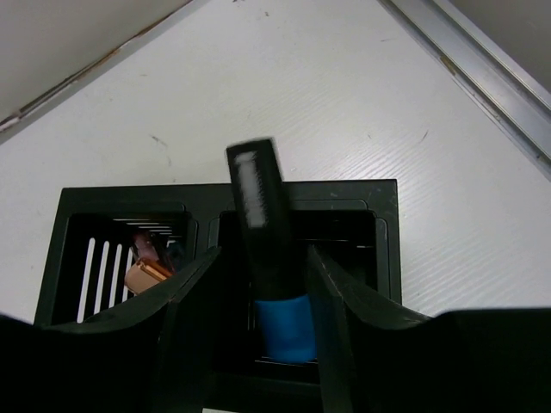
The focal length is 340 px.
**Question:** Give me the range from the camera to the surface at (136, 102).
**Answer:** approx. 0.366m

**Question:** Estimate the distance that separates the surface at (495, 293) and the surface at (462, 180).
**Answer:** approx. 0.090m

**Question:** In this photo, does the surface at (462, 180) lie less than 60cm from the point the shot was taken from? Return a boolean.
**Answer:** true

